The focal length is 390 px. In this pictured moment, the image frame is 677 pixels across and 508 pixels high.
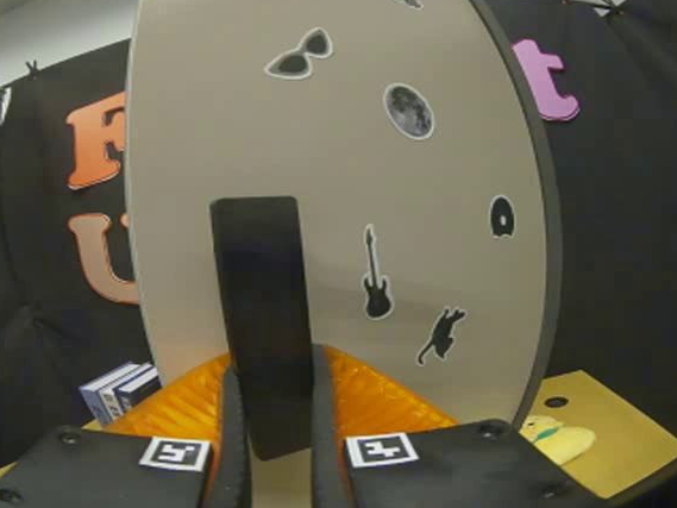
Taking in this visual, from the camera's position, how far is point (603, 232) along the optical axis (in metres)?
0.817

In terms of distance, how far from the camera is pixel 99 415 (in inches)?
20.76

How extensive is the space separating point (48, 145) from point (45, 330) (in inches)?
24.35

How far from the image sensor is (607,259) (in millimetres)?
820

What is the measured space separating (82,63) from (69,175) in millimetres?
425

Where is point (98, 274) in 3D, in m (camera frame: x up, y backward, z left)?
(-0.072, -0.860, 0.606)

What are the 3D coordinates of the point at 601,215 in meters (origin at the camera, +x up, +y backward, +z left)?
(0.088, -0.815, -0.667)

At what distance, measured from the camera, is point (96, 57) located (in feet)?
2.808

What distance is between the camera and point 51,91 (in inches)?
33.55

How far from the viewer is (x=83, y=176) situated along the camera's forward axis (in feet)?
2.772

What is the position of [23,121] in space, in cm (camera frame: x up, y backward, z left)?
(45.4, -84.7, 96.5)

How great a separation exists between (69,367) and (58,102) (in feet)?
2.963

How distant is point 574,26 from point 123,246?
1.423 meters

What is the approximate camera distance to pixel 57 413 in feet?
2.774

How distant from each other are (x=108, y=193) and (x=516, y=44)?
3.776ft

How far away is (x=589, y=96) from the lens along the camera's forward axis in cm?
79.2

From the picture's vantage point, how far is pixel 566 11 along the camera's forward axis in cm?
77.9

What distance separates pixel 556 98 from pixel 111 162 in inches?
45.40
